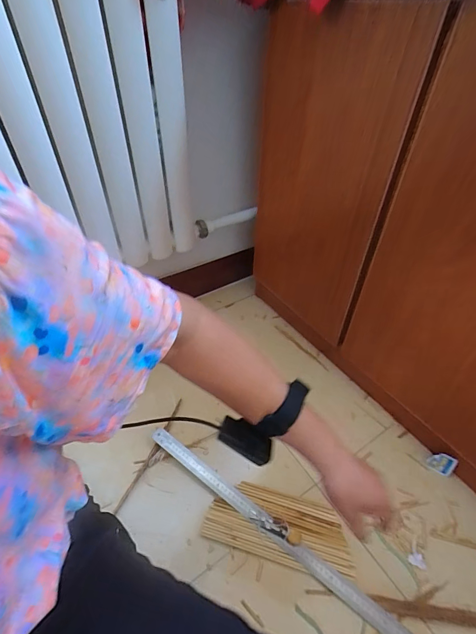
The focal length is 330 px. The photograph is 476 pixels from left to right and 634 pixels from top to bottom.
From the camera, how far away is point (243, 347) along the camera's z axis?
0.358m

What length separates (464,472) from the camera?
0.696 m

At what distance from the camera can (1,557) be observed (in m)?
0.240

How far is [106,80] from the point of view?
0.528m

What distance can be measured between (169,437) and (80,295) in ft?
2.004

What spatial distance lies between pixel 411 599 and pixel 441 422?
31.4 cm

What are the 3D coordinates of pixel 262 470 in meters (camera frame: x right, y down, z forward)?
(0.054, 0.332, 0.720)

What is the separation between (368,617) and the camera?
1.823ft

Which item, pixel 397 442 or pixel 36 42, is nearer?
pixel 36 42

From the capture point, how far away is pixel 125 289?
0.246 meters

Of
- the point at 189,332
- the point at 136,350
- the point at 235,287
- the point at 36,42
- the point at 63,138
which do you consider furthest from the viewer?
the point at 235,287

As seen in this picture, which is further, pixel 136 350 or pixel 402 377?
pixel 402 377

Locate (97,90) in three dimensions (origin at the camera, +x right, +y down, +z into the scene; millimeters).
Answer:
(-230, -370, 544)

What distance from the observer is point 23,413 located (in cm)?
21.0

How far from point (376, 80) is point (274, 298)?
58.9cm

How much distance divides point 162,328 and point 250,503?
523 mm

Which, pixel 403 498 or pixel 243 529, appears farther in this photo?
pixel 403 498

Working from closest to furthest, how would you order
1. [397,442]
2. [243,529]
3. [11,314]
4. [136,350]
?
[11,314] < [136,350] < [243,529] < [397,442]

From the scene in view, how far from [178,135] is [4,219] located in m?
0.650

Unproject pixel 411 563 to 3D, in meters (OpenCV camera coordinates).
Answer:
(0.319, 0.452, 0.610)

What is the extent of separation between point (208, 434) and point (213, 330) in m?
0.493

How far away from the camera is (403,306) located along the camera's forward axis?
70.4 cm

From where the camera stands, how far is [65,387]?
0.737 feet
